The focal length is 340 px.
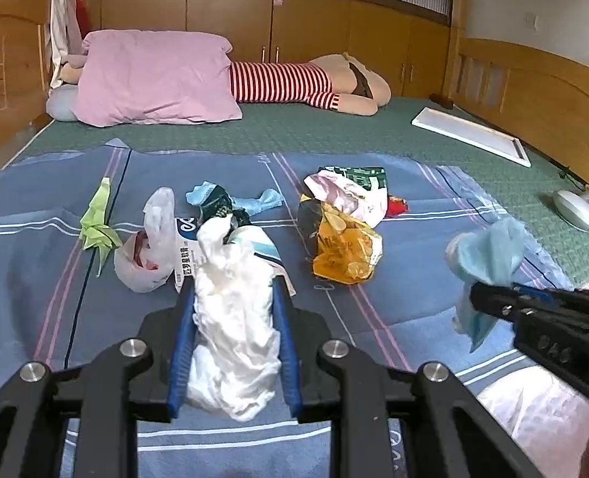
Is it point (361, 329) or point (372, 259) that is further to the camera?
point (372, 259)

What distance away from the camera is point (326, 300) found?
0.38m

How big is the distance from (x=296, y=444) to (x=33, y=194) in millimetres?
556

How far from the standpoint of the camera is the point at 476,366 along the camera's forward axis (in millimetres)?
320

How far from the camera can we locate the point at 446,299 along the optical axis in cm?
40.5

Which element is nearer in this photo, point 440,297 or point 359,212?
point 440,297

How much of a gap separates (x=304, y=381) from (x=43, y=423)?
0.06 meters

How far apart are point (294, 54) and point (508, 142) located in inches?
41.18

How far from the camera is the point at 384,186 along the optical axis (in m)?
0.61

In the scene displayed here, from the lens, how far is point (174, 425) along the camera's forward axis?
0.23 metres

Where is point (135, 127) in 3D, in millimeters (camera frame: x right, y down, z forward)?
(-421, -295, 782)

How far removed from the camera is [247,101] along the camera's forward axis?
1.06 m

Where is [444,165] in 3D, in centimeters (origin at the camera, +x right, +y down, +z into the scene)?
(40.9, -18.2, 81.6)

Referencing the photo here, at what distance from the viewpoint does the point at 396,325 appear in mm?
362

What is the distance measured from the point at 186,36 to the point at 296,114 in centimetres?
47.4

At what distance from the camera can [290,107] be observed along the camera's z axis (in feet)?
3.60

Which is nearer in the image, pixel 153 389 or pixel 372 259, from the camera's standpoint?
pixel 153 389

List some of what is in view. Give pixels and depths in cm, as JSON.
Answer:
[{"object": "light blue cloth scrap", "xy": [488, 252], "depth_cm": 18.2}, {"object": "blue striped blanket", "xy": [1, 288], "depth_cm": 28.2}, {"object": "crumpled white tissue wad", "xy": [232, 321], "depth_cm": 9.5}]
